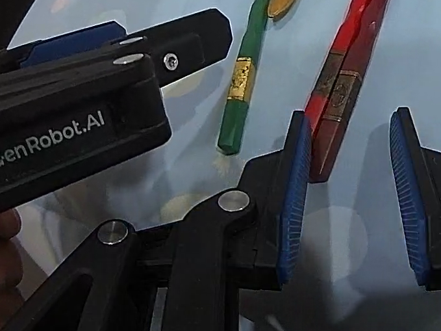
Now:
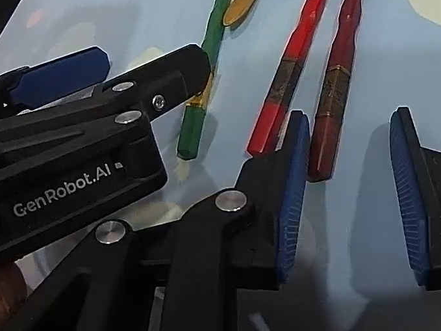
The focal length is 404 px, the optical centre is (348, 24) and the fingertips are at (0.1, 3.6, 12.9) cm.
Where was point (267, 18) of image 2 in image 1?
[311, 11]
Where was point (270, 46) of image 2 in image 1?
[316, 39]
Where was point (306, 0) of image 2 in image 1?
out of view
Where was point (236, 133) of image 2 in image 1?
[280, 127]
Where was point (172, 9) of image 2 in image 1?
out of view
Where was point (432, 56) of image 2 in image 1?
out of view
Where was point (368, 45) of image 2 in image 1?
[417, 42]
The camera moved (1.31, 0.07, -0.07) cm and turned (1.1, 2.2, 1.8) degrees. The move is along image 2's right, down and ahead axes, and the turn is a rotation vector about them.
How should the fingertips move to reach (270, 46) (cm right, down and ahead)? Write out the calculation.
Same point in image 1: (316, 39)
Lens distortion: small
Corrected for the turn = (316, 39) rotated by (-1.1, -2.2, -1.8) degrees = (301, 48)
Parallax in x = 301 - 270 = 31 px
Pixels from centre = 301 - 348 = -47 px
Depth = (focal length · move right - pixels from centre · move ahead) / parallax = (404 · 1.31 - (-47) · (-0.07)) / 31 = (529.24 - 3.29) / 31 = 525.95 / 31 = 17.0 cm
Right of the camera = (x - centre x) · depth / focal length = (270 - 348) · 17.0 / 404 = -3.3 cm
Down from the camera = (y - centre y) · depth / focal length = (46 - 24) · 17.0 / 404 = 0.9 cm
From the fingertips = (right, down, depth) - fingertips = (-3.3, 0.9, 17.0) - (0.1, 3.6, 12.9) = (-3.4, -2.7, 4.1) cm
Between the fingers? no
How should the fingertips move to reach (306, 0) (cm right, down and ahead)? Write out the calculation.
Same point in image 1: out of view, so can't triangulate
Estimated depth ≈ 17.3 cm
Right of the camera = (x - centre x) · depth / focal length = (306 - 348) · 17.3 / 404 = -1.8 cm
Down from the camera = (y - centre y) · depth / focal length = (0 - 24) · 17.3 / 404 = -1.0 cm
From the fingertips = (right, down, depth) - fingertips = (-1.8, -1.0, 17.3) - (0.1, 3.6, 12.9) = (-1.9, -4.6, 4.4) cm
Between the fingers? no
